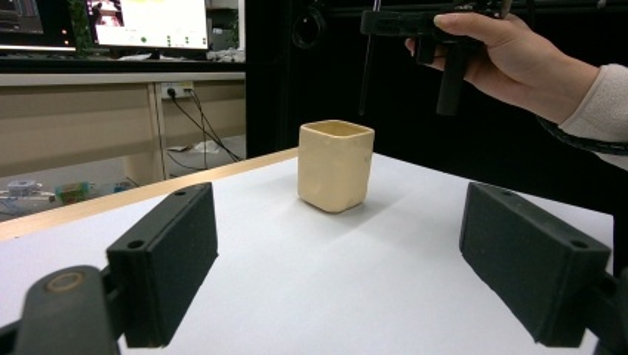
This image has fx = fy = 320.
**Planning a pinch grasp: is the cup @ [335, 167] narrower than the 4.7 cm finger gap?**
no

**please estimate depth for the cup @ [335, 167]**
40.8 cm

